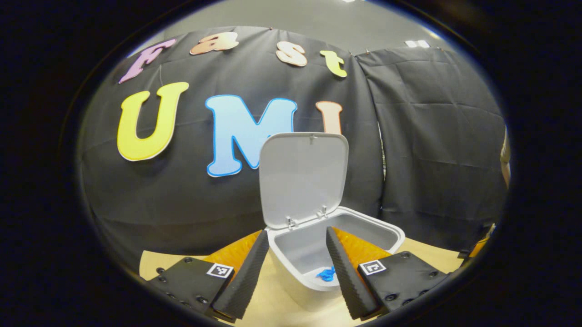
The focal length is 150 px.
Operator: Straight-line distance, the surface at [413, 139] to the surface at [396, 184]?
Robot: 9.7 in
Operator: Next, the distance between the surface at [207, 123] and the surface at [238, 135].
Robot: 5.2 in
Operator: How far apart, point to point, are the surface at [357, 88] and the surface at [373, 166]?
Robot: 19.7 in
